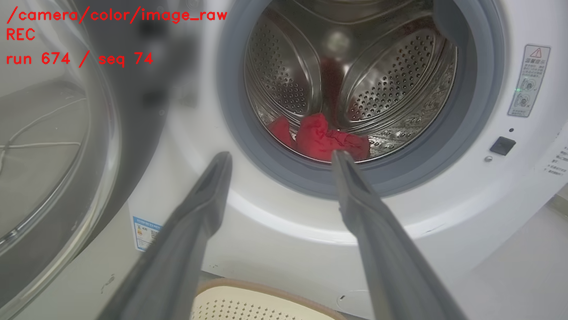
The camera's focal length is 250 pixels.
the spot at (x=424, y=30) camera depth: 0.599 m
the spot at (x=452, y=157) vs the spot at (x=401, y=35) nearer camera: the spot at (x=452, y=157)
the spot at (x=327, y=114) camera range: 0.737 m
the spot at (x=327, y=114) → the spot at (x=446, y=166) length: 0.428 m
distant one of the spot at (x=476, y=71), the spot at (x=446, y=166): the spot at (x=446, y=166)
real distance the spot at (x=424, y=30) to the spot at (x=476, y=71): 0.412 m
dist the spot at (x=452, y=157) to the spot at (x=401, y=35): 0.417 m
